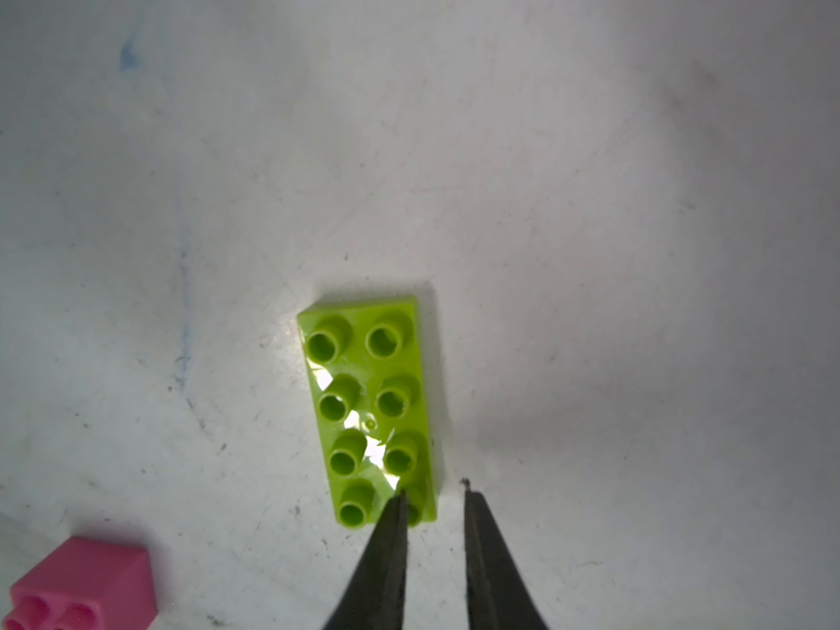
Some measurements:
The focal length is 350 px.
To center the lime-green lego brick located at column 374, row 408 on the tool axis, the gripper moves 0.018 m left and 0.023 m up.
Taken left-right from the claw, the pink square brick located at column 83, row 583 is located 0.117 m left.
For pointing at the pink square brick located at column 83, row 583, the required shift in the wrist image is down.
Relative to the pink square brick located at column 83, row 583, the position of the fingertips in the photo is higher.
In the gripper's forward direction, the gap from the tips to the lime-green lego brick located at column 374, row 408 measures 0.013 m.
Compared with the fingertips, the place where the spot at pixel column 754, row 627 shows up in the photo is lower.
